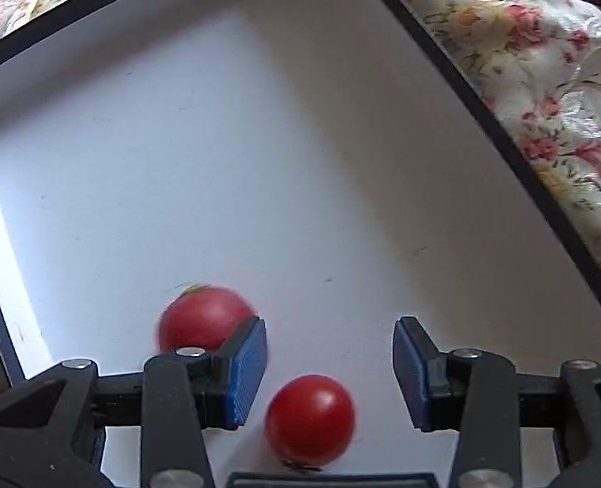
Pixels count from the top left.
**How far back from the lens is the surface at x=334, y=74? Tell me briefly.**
Roughly 9.5 inches from the viewpoint.

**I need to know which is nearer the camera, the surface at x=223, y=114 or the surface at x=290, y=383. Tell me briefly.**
the surface at x=290, y=383

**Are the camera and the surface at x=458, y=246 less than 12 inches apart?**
Yes

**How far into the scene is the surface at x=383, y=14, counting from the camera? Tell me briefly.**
Approximately 8.7 inches.

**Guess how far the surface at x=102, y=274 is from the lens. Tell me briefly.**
Maybe 8.7 inches.

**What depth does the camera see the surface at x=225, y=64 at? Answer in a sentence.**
Its depth is about 9.7 inches.

